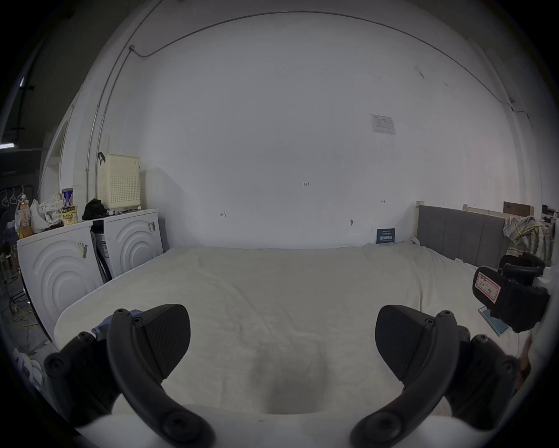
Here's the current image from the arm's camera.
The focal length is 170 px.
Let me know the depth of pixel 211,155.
46.9 in.
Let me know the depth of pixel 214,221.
50.2 in.
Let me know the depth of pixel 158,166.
49.2 in.
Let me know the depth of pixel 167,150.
47.9 in.
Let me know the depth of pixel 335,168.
44.4 in.
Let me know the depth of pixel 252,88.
42.0 in.
